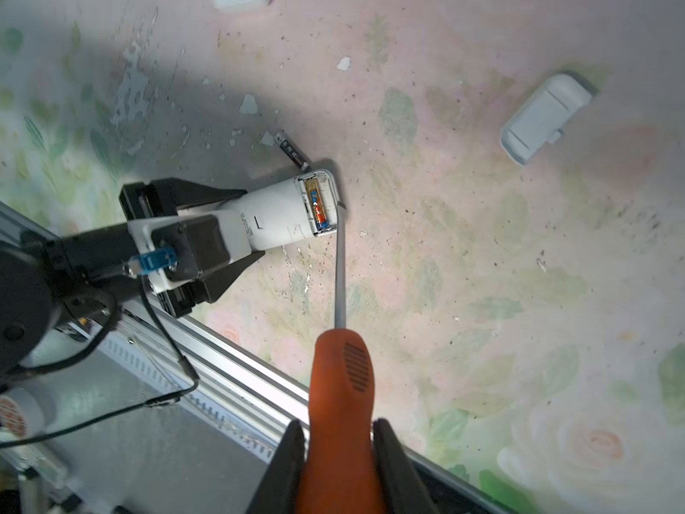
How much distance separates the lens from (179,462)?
429 millimetres

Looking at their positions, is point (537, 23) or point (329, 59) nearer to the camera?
point (537, 23)

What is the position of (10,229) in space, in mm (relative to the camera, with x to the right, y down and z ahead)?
(-516, -40, 439)

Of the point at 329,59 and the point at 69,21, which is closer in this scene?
the point at 329,59

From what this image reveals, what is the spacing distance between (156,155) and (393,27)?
0.918ft

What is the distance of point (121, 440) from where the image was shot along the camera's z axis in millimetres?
463

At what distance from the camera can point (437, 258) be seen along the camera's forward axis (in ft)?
0.866

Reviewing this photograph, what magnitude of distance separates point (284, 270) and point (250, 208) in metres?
0.071

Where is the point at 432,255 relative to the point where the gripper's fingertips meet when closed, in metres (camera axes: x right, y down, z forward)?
(0.085, -0.055, 0.173)

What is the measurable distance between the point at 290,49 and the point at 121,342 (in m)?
0.431

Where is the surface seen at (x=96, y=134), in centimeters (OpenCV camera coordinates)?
(-30.2, -14.0, 35.4)

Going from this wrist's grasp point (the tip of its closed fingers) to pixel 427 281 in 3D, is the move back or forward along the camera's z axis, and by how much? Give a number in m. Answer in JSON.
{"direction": "forward", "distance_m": 0.178}

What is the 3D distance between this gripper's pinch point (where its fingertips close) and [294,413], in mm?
290

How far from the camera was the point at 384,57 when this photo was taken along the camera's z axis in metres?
0.246

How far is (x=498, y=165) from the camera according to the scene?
0.779 feet

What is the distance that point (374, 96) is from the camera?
0.254m

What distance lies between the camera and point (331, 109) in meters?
0.266

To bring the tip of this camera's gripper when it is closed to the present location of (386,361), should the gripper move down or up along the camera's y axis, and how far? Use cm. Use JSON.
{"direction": "down", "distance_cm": 4.7}

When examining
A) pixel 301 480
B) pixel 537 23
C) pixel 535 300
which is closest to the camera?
pixel 301 480

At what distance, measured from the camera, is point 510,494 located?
28.7 centimetres

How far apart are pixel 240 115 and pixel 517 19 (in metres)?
0.241

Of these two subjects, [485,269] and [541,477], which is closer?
[485,269]

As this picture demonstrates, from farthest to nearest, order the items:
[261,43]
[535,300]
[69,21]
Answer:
1. [69,21]
2. [261,43]
3. [535,300]

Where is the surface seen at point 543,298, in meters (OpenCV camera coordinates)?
(0.167, 0.033, 0.246)

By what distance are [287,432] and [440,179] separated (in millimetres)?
223

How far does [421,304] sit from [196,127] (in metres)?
0.290

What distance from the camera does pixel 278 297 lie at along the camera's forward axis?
322 mm
